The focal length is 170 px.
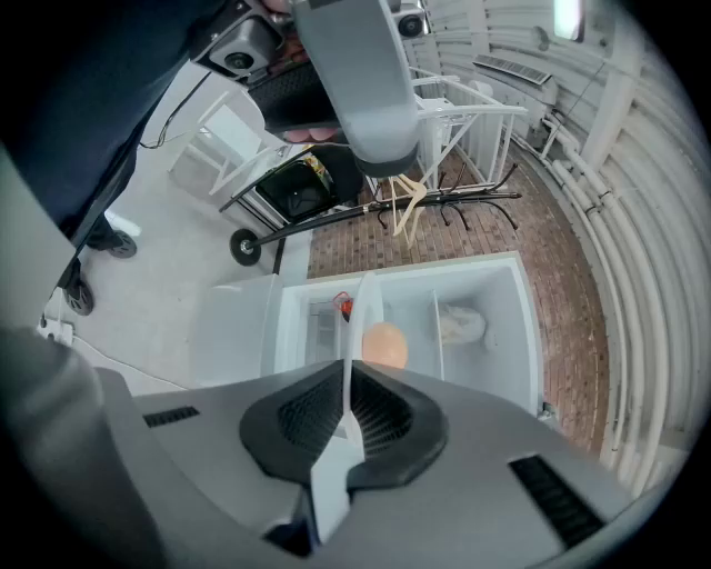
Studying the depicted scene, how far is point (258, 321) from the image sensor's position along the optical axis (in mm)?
539

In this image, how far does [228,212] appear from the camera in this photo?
1028 millimetres

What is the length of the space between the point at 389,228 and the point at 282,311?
1.00 meters

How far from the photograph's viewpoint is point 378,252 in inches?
48.77

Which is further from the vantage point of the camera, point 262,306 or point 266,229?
point 266,229

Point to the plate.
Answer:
(358, 317)

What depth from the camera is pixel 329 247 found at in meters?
1.39

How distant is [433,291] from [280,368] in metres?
0.62

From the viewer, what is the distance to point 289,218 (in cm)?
126.2

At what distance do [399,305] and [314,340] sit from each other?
0.43m

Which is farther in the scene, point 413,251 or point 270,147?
point 413,251

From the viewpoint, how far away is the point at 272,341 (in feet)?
1.78

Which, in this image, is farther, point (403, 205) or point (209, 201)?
point (209, 201)

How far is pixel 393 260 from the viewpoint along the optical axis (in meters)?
1.19

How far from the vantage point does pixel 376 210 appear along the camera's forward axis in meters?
0.84

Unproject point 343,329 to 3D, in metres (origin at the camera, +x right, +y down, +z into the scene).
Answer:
(-0.045, 0.198, 0.669)

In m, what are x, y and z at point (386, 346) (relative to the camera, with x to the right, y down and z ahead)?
(0.026, 0.055, 0.136)

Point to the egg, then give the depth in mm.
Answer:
(386, 345), 136 mm

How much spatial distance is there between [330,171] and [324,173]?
17.1cm
